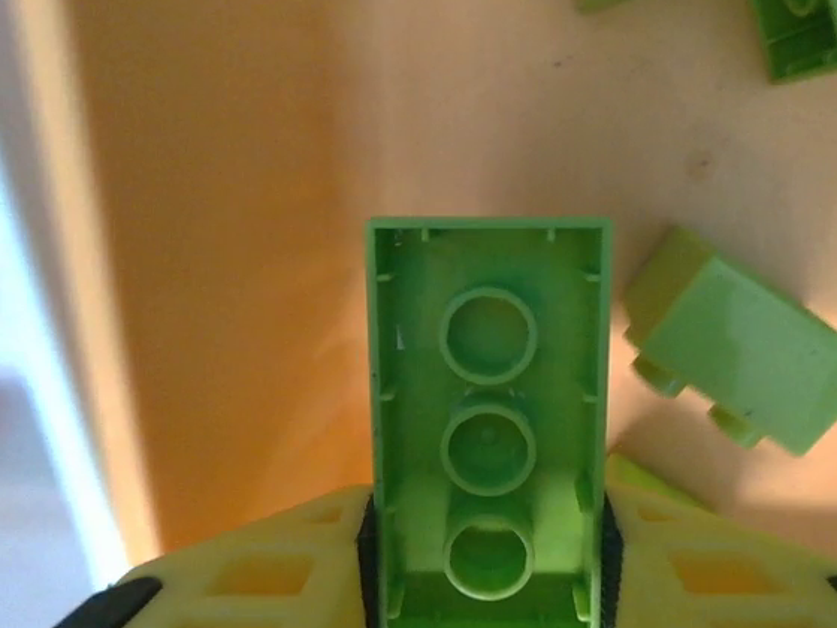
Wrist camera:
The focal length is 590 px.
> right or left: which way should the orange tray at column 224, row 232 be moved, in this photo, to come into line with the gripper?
Right.
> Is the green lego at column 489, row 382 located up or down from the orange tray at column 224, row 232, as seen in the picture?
Down.
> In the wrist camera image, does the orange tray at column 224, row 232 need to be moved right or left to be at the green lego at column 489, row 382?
Right.
